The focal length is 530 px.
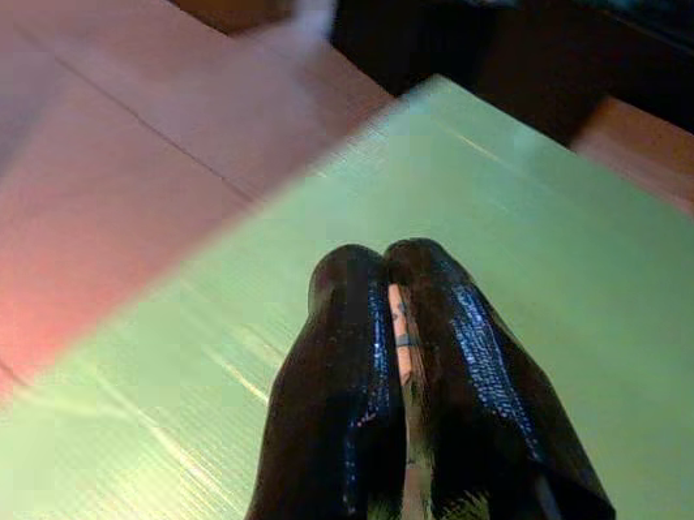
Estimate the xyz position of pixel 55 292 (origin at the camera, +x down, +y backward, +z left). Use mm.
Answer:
(51, -839, 462)

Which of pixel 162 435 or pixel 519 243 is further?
pixel 519 243

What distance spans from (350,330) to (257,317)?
0.196 m

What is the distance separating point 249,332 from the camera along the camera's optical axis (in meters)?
0.252

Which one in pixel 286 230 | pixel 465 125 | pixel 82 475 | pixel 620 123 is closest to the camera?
pixel 82 475

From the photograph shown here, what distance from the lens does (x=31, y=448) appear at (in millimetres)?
201

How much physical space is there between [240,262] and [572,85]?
710mm

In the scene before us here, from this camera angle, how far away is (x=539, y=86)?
0.818 m

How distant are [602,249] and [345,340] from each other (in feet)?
1.109

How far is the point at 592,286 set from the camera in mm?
332

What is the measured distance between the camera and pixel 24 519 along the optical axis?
18.7 cm

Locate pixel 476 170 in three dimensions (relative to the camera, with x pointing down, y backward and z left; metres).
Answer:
(-0.065, -0.379, -0.094)

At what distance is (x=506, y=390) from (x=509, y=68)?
86.4 cm

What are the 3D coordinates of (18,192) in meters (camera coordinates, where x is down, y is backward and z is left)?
(-0.121, -0.933, 0.585)

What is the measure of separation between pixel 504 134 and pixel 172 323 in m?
0.299

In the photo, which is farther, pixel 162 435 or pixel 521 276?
pixel 521 276

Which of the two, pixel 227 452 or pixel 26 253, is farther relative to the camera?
pixel 26 253

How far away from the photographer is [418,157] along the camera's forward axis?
0.372 metres

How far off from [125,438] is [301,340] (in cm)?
17.1

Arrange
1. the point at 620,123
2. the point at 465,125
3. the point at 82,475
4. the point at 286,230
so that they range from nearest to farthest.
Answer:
the point at 82,475 → the point at 286,230 → the point at 465,125 → the point at 620,123

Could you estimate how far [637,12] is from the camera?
75.3cm

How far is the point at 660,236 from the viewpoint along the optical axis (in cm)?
38.3

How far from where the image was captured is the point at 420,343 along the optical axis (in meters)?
0.071
